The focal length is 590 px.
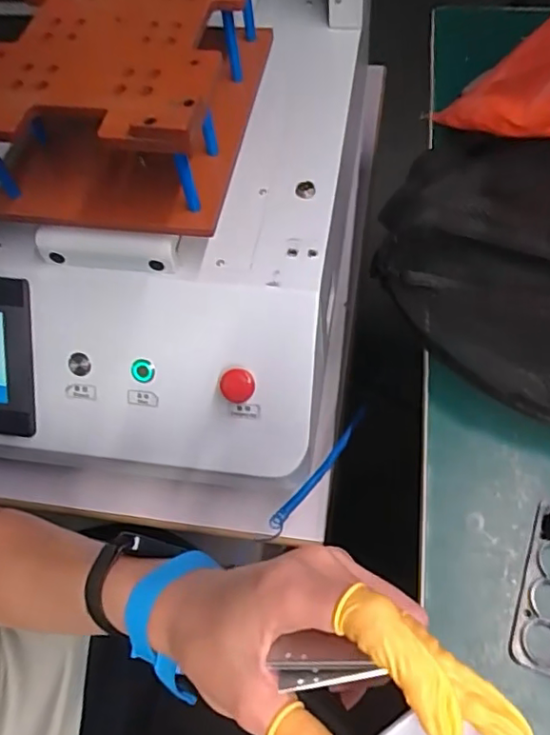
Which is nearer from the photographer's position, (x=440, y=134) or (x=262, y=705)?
(x=262, y=705)

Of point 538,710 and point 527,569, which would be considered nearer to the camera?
point 538,710

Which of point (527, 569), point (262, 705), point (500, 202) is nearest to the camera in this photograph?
point (262, 705)

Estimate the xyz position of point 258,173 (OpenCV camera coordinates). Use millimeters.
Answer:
(-15, -183, 558)

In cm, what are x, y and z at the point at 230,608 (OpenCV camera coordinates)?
(-1.9, 10.2, 24.6)

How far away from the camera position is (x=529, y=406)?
0.368 m

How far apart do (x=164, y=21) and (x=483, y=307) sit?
0.326 m

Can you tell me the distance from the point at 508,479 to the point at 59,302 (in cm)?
39.3

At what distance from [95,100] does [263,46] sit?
228 millimetres

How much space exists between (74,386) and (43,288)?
90 millimetres

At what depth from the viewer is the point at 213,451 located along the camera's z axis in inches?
20.92

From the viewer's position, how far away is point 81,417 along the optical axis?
0.545m

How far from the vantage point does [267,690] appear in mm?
230

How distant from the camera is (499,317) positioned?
42.3 centimetres

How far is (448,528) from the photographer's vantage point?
0.364 meters

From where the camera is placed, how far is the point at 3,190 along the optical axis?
486 mm

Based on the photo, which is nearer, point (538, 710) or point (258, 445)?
point (538, 710)

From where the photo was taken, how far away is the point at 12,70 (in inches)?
17.33

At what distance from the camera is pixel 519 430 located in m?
0.386

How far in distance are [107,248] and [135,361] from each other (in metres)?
0.099

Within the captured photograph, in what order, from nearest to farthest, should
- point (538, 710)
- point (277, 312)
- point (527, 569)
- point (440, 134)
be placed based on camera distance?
point (538, 710), point (527, 569), point (277, 312), point (440, 134)

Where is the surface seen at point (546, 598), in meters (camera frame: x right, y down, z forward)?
(0.158, 0.134, 0.333)

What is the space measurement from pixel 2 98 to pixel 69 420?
270 millimetres
